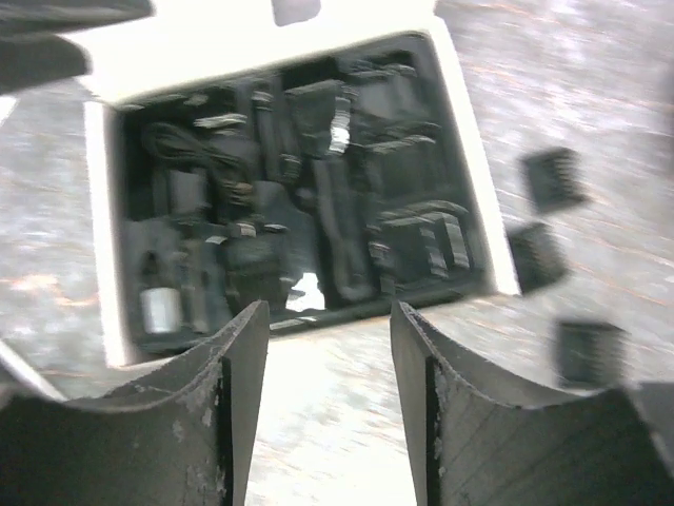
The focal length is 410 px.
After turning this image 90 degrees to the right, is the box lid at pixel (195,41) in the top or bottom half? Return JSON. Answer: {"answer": "top"}
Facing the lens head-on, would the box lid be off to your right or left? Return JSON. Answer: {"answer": "right"}
